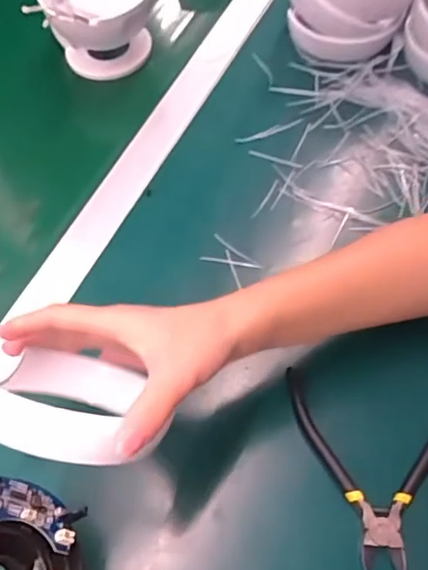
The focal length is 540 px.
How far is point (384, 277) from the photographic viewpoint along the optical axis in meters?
0.346

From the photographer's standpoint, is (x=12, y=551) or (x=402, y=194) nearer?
(x=12, y=551)

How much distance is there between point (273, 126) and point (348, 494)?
36.1 centimetres

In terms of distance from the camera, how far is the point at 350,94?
0.581 m

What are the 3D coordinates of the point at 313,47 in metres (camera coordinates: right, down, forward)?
(0.099, -0.236, 0.604)

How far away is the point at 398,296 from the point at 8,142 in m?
0.858

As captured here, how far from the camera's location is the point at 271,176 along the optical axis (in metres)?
0.525

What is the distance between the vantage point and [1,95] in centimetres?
95.3

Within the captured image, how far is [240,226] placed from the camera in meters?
0.496

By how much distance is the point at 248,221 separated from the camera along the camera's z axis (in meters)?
0.501

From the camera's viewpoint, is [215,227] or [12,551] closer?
[12,551]

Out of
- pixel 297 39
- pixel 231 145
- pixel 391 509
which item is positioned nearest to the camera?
pixel 391 509

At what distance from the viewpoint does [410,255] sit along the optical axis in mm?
349

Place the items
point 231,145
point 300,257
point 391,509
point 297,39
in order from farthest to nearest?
point 297,39, point 231,145, point 300,257, point 391,509

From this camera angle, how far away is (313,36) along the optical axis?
59.6 cm

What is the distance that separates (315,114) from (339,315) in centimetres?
29.1

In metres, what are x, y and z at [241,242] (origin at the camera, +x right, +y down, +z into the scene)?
(0.023, -0.034, 0.487)

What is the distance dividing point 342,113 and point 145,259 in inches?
9.71

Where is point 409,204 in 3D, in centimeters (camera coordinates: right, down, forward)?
(16.9, -6.6, 50.0)

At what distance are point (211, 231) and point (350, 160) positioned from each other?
14.9 cm

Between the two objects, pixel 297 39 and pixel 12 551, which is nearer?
pixel 12 551

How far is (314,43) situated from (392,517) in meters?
0.468

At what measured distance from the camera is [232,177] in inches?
20.71
